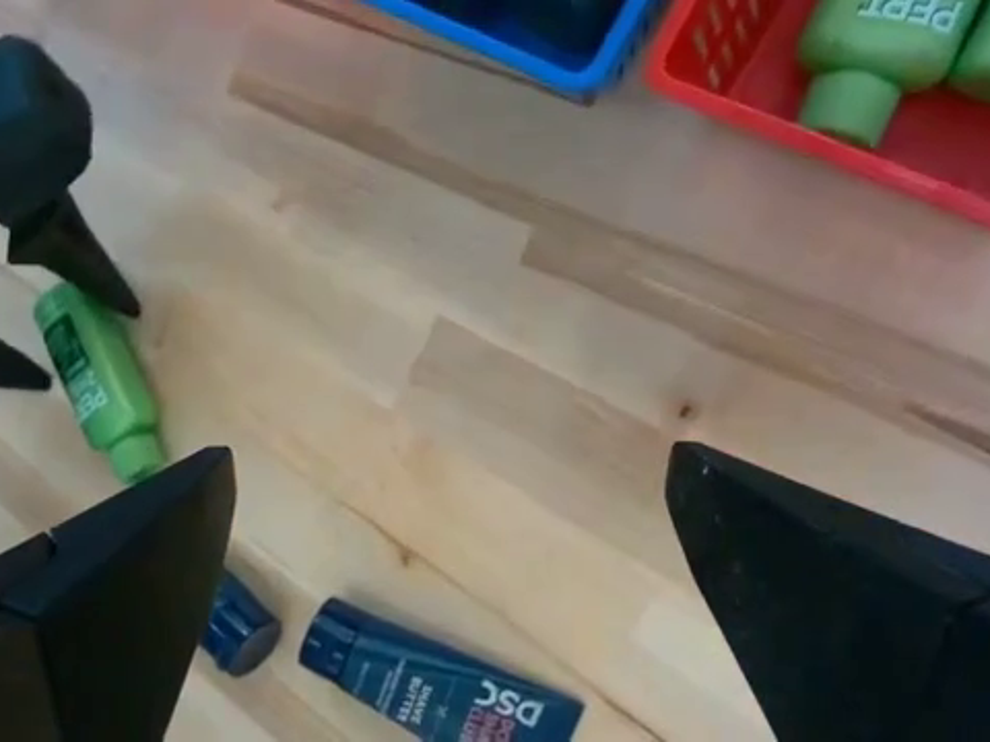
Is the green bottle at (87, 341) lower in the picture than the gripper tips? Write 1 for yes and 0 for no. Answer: 0.
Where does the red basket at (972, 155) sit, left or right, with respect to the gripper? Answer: Right.
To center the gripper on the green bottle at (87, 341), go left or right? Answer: Left.
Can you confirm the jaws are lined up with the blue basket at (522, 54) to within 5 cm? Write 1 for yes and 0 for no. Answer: 0
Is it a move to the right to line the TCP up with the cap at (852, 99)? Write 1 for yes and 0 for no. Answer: 1
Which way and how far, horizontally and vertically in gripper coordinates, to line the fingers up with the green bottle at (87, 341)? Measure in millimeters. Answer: 156 mm to the left, 40 mm down.
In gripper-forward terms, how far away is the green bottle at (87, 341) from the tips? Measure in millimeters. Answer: 197 mm.
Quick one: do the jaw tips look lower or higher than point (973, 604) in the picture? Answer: Higher.
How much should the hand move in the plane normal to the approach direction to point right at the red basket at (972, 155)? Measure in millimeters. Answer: 147 mm to the right, 47 mm up.
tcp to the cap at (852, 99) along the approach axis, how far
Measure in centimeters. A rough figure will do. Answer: 9 cm.
